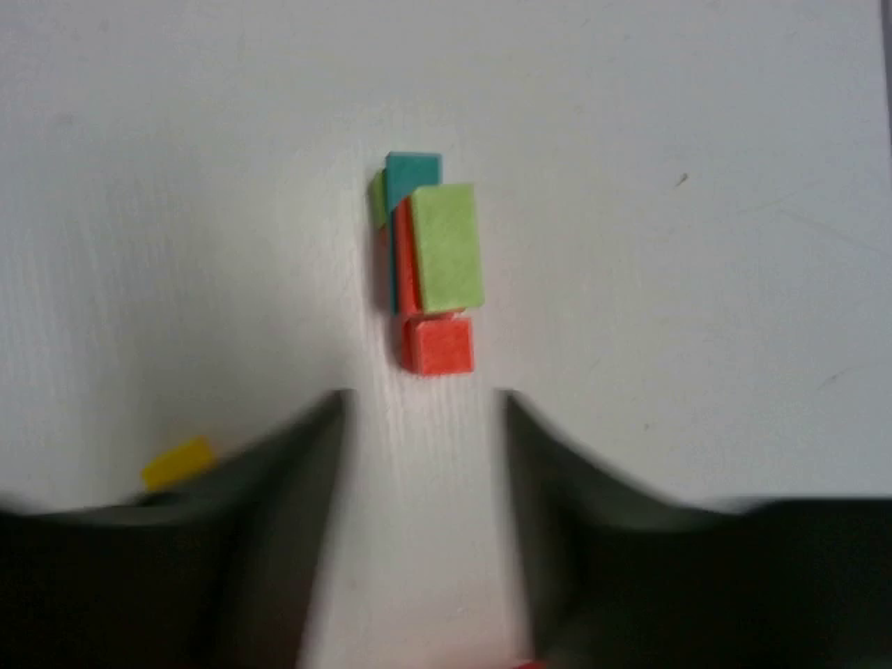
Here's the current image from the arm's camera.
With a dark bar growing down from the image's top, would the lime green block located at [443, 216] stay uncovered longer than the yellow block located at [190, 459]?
No.

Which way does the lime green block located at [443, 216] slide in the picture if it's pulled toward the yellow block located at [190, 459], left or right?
Left.

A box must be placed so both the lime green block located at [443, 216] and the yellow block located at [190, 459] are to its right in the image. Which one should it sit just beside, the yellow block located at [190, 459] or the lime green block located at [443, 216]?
The yellow block.

